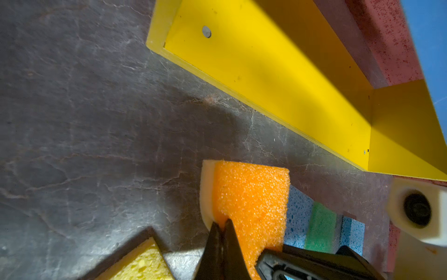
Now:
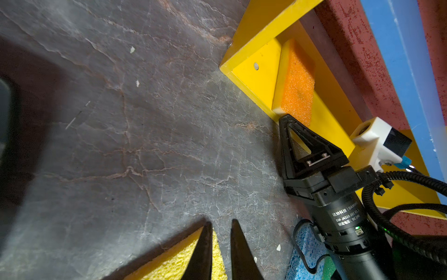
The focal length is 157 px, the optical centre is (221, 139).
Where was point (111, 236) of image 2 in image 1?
out of view
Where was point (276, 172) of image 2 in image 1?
[250, 154]
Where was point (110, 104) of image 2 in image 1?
out of view
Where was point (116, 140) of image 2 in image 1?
out of view
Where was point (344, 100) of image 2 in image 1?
[343, 51]
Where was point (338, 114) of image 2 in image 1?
[335, 70]
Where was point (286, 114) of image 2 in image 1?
moved
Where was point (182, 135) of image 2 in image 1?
[93, 129]
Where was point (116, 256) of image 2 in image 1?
out of view
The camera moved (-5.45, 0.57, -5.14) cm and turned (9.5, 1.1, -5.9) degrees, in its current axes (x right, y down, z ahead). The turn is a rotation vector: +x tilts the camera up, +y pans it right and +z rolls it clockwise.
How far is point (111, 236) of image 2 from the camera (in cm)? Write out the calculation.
Match in image 1: out of view, so can't triangulate
Estimated depth ≈ 12.3 cm
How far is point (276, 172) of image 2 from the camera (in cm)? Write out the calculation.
Match in image 1: (250, 154)
Lens distortion: small
Without the rotation = (250, 154) rotated by (-9.5, -1.1, 5.9) degrees = (245, 184)
Shift in x = 245 - 276 = -31 px
Pixels from centre = 245 - 221 = 24 px
Depth = (focal length × move right - pixels from centre × move ahead) / shift = (157 × (-5.45) - 24 × (-5.14)) / (-31) = (-855.65 - (-123.36)) / (-31) = -732.29 / (-31) = 23.6 cm
